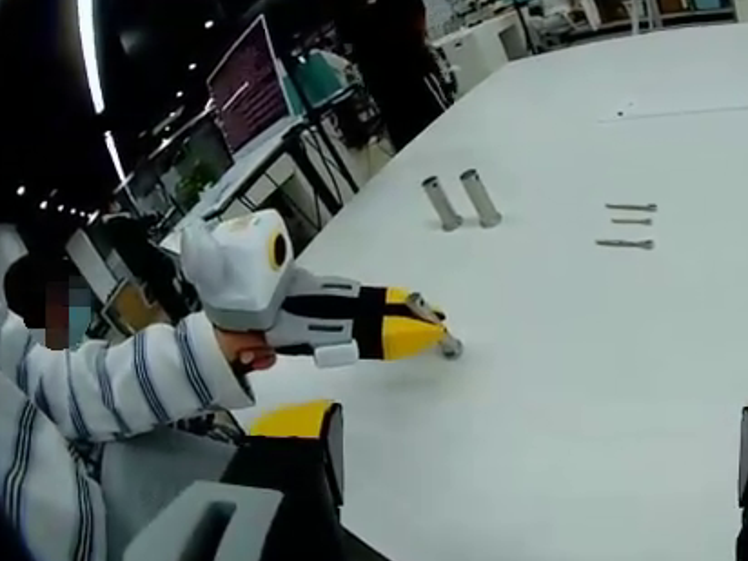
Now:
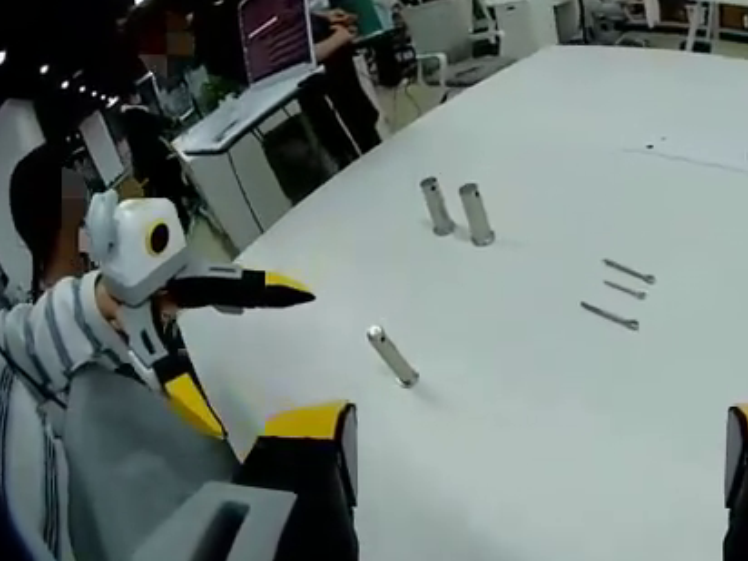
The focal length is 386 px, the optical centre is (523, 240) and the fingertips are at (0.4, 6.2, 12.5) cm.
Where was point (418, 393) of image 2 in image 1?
[462, 361]
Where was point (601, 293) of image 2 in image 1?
[612, 229]
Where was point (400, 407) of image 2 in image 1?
[445, 382]
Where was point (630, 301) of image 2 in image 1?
[639, 228]
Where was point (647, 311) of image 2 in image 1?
[657, 231]
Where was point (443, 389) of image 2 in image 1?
[484, 352]
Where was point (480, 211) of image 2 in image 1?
[483, 195]
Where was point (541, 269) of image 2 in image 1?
[551, 227]
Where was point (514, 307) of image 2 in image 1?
[535, 263]
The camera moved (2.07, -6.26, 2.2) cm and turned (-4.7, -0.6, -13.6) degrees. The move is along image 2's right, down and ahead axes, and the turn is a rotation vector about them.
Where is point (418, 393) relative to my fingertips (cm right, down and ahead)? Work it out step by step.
Match in image 1: (462, 361)
Lens distortion: too large to triangulate
Depth: about 27.3 cm
Right of the camera: about -8.1 cm
Down from the camera: about 11.8 cm
From the fingertips = (right, down, depth) - fingertips = (-8.1, 11.8, 27.3) - (0.4, 6.2, 12.5) = (-8.5, 5.6, 14.8) cm
Between the fingers? no
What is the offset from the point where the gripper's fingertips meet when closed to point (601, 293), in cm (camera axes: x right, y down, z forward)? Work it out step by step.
Match in image 1: (612, 229)
Lens distortion: small
Corrected for the turn = (612, 229) rotated by (4.7, 0.6, 13.6) degrees = (620, 219)
Parallax in y = 219 - 293 = -74 px
Pixels from centre = 219 - 240 = -21 px
Depth = (focal length * move down - pixels from centre * move ahead) / parallax = (386 * (-6.26) - (-21) * 2.2) / (-74) = (-2416.36 - (-46.2)) / (-74) = -2370.16 / (-74) = 32.0 cm
Right of the camera: about 6.7 cm
Down from the camera: about 4.5 cm
From the fingertips = (right, down, depth) - fingertips = (6.7, 4.5, 32.0) - (0.4, 6.2, 12.5) = (6.3, -1.7, 19.5) cm
Between the fingers? no
